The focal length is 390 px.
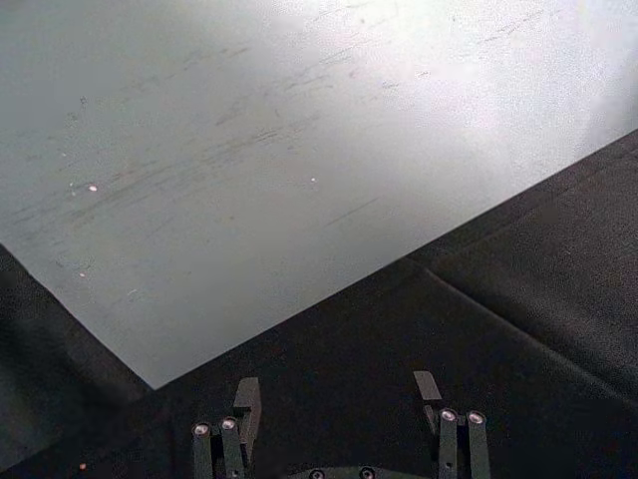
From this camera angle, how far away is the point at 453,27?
27.07 inches

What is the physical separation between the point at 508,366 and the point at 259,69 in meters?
0.531

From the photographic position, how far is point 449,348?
31.0 cm

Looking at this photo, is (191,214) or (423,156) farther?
(423,156)

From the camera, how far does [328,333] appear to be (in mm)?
377

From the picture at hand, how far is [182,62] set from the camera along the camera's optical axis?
570mm

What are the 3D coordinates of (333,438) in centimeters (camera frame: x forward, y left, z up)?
(27.9, -0.9, -14.6)

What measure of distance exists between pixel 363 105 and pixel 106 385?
1.955 feet

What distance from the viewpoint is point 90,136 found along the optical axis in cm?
56.0

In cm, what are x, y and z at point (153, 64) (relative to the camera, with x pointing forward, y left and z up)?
(55.9, 24.0, 24.2)

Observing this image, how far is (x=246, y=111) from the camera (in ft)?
2.030

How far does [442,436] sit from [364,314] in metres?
0.246

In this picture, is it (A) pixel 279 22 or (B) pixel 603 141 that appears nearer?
(A) pixel 279 22

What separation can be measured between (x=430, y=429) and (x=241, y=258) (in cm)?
57.6

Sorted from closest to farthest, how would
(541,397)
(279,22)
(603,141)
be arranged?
(541,397) → (279,22) → (603,141)

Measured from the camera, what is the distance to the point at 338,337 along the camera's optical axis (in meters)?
0.366

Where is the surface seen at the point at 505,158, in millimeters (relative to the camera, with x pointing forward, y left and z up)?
(811, -385, 156)

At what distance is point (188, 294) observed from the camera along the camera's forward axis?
0.679 metres

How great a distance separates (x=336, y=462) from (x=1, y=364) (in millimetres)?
487

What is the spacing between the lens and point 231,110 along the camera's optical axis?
61.1 cm

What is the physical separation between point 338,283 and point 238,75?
0.415 m

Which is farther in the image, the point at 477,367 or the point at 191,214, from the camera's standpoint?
the point at 191,214

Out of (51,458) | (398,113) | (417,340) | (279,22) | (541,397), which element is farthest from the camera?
(398,113)
